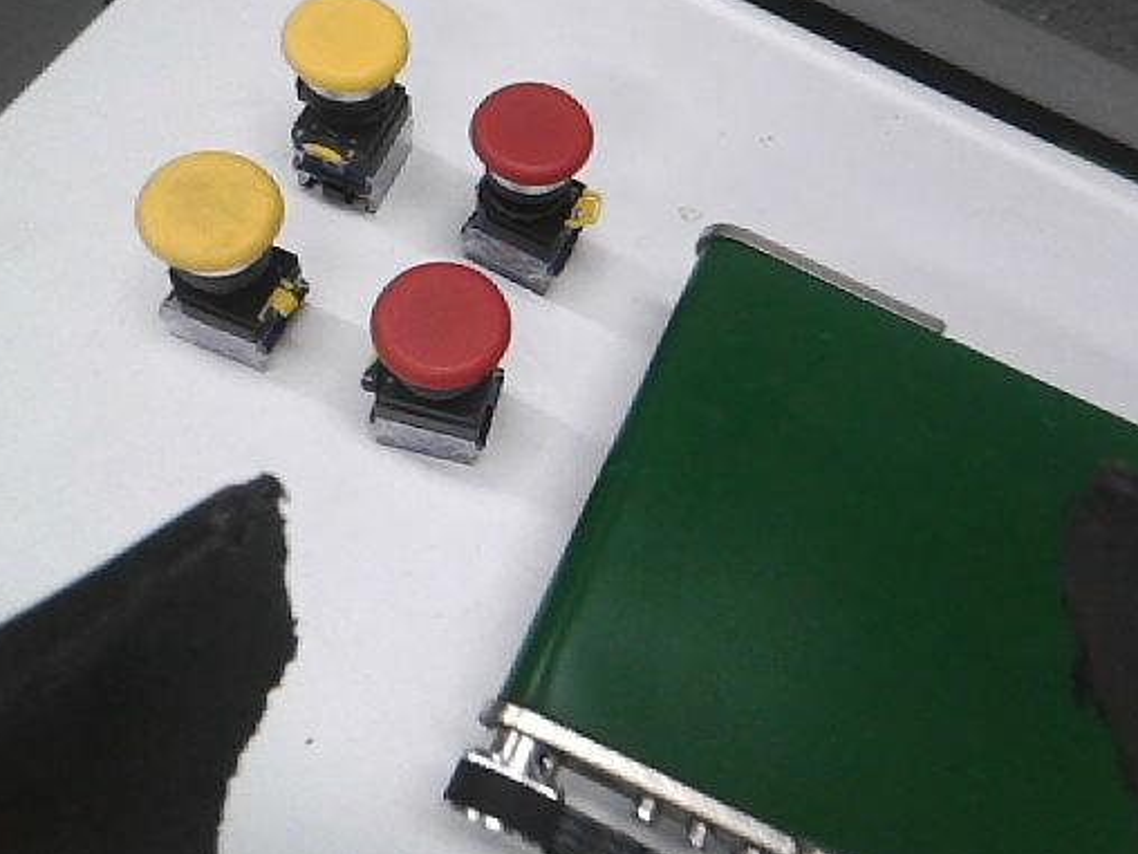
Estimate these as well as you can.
Q1. Suppose the wrist-camera picture is spun 180 degrees. Of the yellow button at (346, 43) or the red button at (440, 319), which ends up closer to the image's top?
A1. the red button

Q2. If one arm comes in from the left edge of the photo and another from the right, which arm is nearer to the yellow button at (346, 43), left or right?
A2. left

